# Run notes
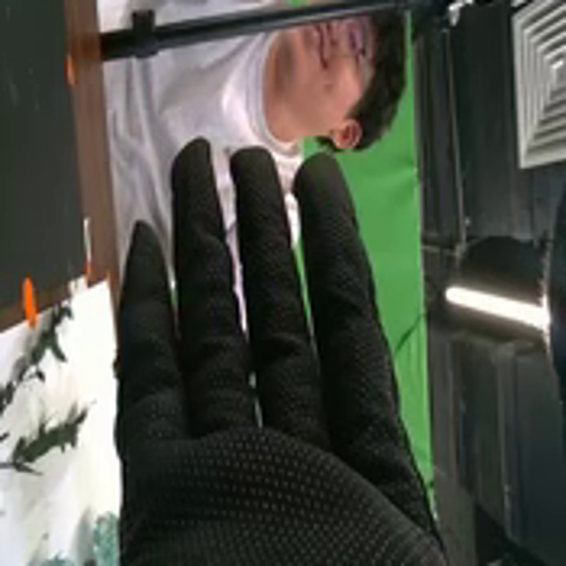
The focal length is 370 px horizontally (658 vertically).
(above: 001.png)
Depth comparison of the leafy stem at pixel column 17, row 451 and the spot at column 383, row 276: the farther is the spot at column 383, row 276.
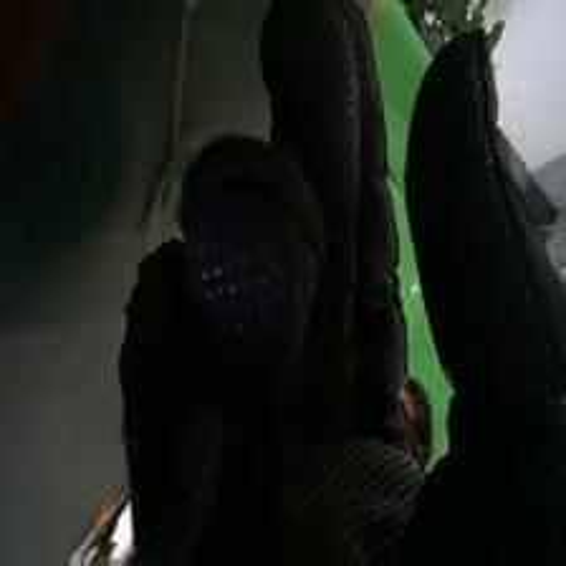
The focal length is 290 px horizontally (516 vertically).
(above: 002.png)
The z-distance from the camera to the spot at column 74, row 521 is 0.2m.
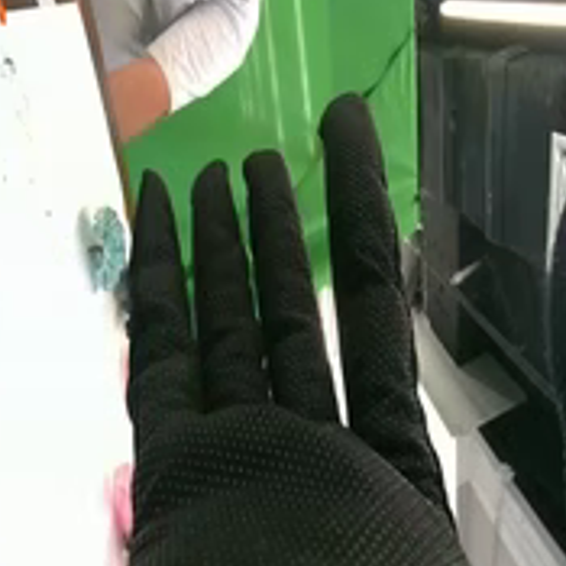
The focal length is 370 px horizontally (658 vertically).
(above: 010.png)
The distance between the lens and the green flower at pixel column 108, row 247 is 0.3m.
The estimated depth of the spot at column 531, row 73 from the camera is 1.5m.
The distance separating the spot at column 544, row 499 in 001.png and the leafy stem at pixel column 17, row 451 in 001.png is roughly 1.9m.
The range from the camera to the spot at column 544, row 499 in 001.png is 1.6m.
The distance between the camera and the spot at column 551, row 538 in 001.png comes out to 1.6m.
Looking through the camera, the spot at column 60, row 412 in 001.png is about 0.3m away.
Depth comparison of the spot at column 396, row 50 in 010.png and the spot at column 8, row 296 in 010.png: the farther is the spot at column 396, row 50 in 010.png.
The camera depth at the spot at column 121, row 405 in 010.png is 0.3m.
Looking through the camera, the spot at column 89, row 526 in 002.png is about 0.2m away.
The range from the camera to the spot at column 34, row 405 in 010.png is 0.2m.
